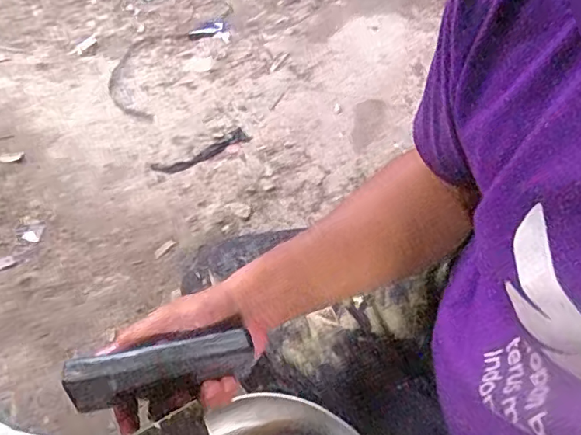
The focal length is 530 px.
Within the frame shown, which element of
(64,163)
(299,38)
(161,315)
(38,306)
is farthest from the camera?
(299,38)

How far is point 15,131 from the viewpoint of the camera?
1.166m

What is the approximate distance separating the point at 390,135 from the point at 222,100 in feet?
1.301

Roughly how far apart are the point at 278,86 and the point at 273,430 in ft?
2.900

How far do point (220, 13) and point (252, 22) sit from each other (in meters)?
0.111

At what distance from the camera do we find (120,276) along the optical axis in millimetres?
946

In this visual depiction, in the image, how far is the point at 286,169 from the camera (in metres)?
1.114

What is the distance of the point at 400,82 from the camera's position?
1.267 m

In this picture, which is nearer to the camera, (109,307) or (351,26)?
(109,307)

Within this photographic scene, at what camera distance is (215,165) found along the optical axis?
111.1 centimetres

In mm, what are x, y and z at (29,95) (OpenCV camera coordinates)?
(-603, -283, 1235)

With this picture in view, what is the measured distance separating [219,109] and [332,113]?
0.855 feet

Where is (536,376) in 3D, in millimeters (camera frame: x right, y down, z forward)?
(153, 99, 333)

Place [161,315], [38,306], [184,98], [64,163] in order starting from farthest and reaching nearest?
[184,98]
[64,163]
[38,306]
[161,315]

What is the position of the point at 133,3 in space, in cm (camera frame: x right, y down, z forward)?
(-44.2, -60.5, 150.7)

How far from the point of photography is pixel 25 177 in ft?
3.538

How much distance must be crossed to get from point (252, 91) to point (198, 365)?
94.7 centimetres

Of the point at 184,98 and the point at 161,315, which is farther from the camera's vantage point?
the point at 184,98

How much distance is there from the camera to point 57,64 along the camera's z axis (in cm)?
132.8

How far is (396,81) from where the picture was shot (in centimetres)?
127.3

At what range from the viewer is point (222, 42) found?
1.397 m

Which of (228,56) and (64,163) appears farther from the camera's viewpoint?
(228,56)

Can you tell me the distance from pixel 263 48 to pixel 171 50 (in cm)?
23.7
